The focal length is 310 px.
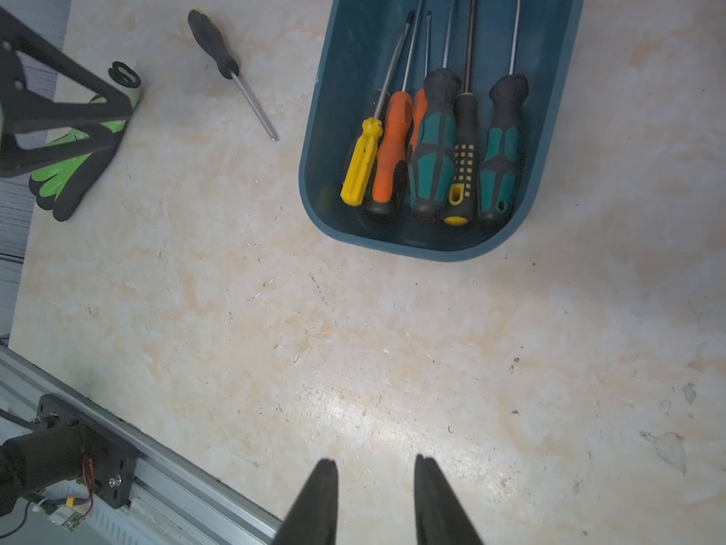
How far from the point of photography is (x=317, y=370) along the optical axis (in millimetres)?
289

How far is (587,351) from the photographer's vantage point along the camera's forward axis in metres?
0.207

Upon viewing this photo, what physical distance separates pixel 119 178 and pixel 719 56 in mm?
601

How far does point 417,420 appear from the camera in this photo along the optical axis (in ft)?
0.814

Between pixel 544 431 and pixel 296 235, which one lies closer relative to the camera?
pixel 544 431

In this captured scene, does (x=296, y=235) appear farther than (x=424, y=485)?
Yes

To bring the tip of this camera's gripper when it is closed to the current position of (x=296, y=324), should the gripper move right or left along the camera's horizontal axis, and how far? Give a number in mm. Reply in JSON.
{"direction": "left", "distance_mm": 70}

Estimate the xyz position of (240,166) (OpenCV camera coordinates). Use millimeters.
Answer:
(-134, -107, 349)

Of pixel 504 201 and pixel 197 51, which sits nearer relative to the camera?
pixel 504 201

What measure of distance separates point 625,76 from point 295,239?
11.38 inches

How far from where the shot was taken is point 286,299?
31.0 cm

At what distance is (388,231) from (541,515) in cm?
22.9

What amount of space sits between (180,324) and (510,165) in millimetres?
372

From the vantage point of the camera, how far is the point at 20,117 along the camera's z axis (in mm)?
190

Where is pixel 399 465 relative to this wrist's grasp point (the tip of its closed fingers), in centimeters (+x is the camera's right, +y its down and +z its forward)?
(2.7, 9.7, 15.8)

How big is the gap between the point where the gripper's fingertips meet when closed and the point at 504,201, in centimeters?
18.2

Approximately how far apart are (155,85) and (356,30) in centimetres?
30.9

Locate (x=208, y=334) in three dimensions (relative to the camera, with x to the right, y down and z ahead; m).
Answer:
(-0.171, 0.066, 0.346)

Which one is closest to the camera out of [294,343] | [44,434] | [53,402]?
[294,343]

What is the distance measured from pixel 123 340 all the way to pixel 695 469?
563mm

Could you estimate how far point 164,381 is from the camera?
365mm

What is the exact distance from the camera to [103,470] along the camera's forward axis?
14.75 inches

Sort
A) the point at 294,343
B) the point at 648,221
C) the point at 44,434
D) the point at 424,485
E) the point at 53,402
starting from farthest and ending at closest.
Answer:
1. the point at 53,402
2. the point at 44,434
3. the point at 294,343
4. the point at 648,221
5. the point at 424,485

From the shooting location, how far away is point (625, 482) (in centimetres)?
19.1

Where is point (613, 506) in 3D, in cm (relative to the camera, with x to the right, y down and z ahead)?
(17.1, 14.8, 19.2)

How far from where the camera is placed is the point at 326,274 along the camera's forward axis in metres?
0.295

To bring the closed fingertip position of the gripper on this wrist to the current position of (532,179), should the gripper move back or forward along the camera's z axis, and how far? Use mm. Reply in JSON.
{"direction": "forward", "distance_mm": 80}
